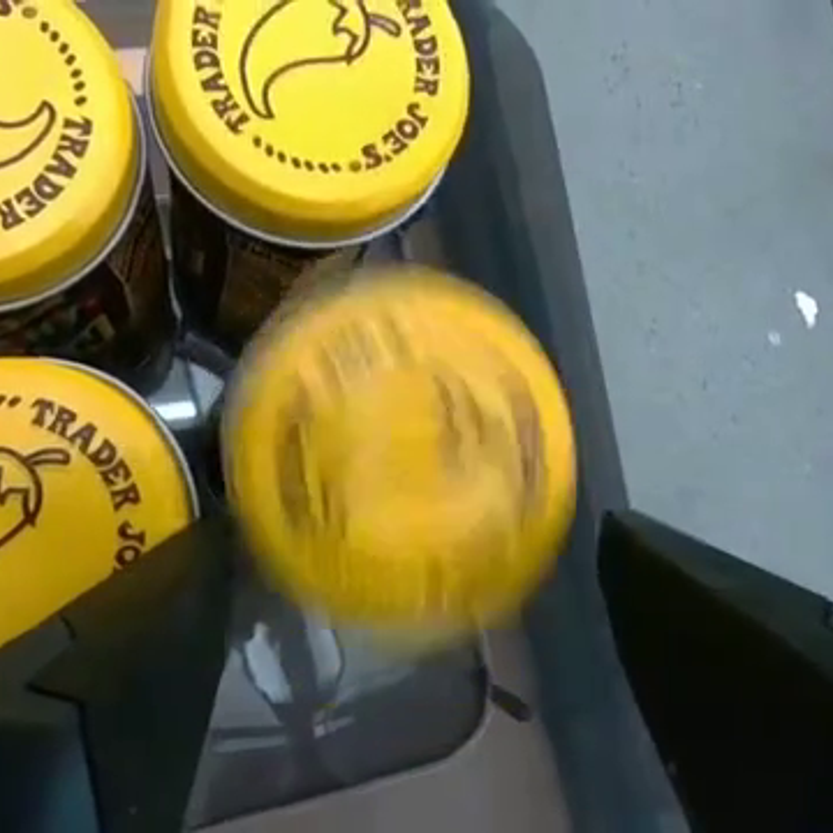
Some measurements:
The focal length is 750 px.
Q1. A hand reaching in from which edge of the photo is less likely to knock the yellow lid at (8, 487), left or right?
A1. right

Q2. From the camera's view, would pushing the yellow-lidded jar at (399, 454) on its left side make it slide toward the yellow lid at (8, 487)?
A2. no

